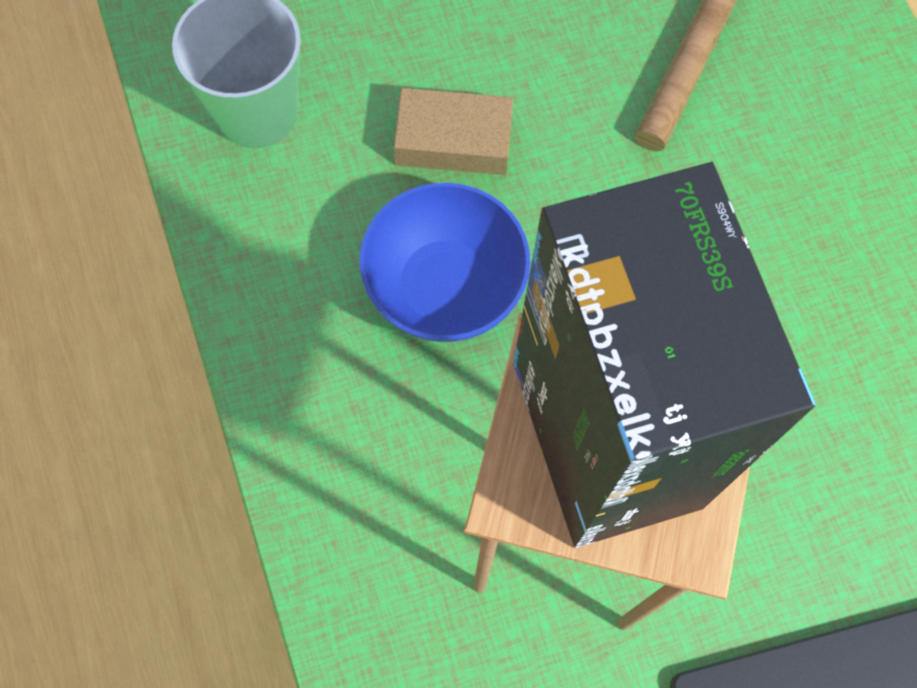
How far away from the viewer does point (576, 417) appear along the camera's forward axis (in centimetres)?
44.1

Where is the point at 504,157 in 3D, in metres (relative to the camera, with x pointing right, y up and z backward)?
(0.034, 0.138, -0.857)

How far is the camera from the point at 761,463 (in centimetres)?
81.2

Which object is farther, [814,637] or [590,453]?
[814,637]

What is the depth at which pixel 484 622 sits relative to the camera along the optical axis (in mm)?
773

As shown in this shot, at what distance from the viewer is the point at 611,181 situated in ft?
2.897

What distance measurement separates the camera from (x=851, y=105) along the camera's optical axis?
0.907m

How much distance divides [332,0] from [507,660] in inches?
20.93

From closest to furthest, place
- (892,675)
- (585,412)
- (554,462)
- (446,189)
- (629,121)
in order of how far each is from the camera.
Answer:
(585,412)
(554,462)
(892,675)
(446,189)
(629,121)

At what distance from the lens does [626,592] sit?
0.781 m

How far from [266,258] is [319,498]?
0.187 meters

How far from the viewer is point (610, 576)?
78.4 centimetres

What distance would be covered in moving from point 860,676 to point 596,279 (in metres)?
0.485

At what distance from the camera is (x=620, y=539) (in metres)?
0.535

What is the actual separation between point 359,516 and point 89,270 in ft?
2.823

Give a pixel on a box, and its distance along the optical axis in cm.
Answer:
[453, 131], 86.3 cm

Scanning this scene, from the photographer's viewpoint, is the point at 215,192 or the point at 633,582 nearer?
the point at 633,582

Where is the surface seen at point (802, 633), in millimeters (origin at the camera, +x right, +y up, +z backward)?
(230, -193, -773)
